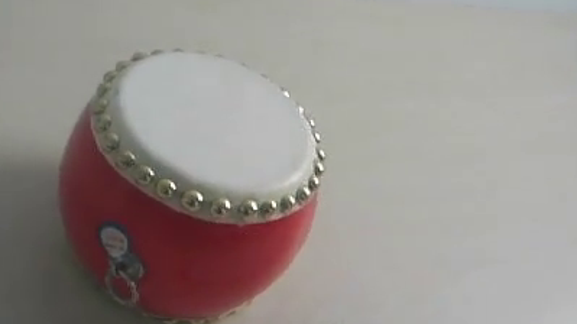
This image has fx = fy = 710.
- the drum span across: 12.9 cm
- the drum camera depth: 33.4 cm
